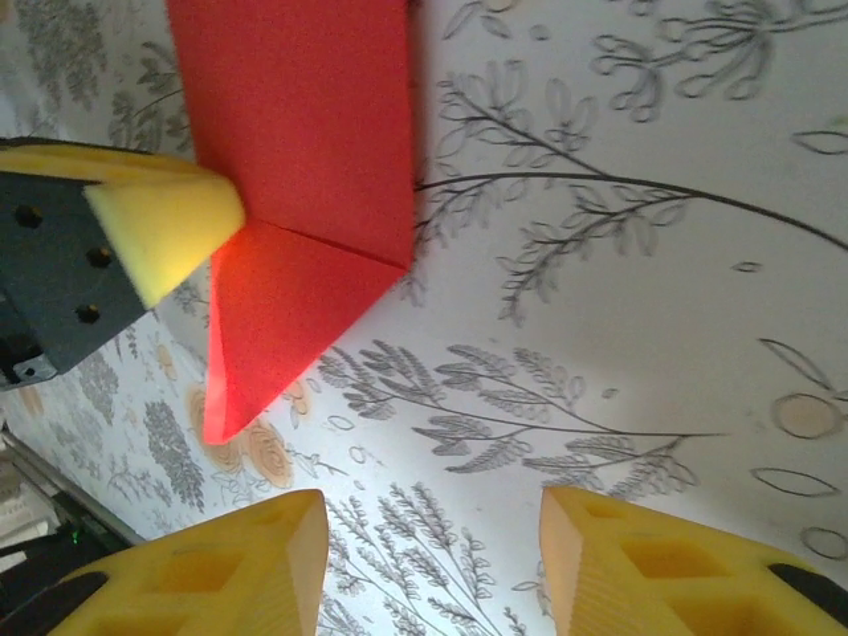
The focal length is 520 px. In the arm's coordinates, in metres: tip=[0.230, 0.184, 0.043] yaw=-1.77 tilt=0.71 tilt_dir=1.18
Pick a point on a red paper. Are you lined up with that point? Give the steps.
Red paper: at (296, 85)
Where the gripper would land if it went straight down: (527, 437)
Gap right in the image ≈ -0.064 m
Gap up in the image ≈ 0.079 m
Image right, in the arm's axes = (cos(yaw), sin(yaw)) = (cos(-1.77), sin(-1.77)) = (-0.198, -0.980)
Image up, in the arm's axes = (-sin(yaw), cos(yaw)) = (0.980, -0.198)
Move = gap right × image right + gap up × image up = -0.064 × (-0.198, -0.980) + 0.079 × (0.980, -0.198) = (0.090, 0.047) m
New position = tip + move = (0.230, 0.184) + (0.090, 0.047) = (0.320, 0.231) m
Length of the move = √(0.090² + 0.047²) = 0.102 m
Lined up (within 0.02 m)? 0.102 ≥ 0.02, so no
